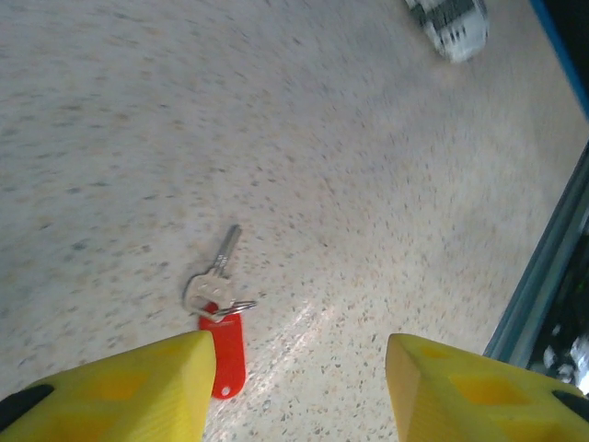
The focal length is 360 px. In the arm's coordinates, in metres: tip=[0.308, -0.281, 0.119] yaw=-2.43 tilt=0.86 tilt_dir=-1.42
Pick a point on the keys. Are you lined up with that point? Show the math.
Keys: pixel (217, 271)
Going straight down, the gripper lands at: (190, 326)
Offset right in the image ≈ 0.012 m
Offset up in the image ≈ 0.028 m
Image right, in the arm's axes = (cos(yaw), sin(yaw)) = (cos(-2.43), sin(-2.43)) = (-0.757, -0.653)
Image up, in the arm's axes = (-sin(yaw), cos(yaw)) = (0.653, -0.757)
Move = offset right × image right + offset up × image up = 0.012 × (-0.757, -0.653) + 0.028 × (0.653, -0.757) = (0.009, -0.029) m
Goal = tip + move = (0.308, -0.281) + (0.009, -0.029) = (0.317, -0.310) m
Distance to move = √(0.009² + (-0.029)²) = 0.030 m
Lined up (within 0.02 m)? 0.030 ≥ 0.02, so no
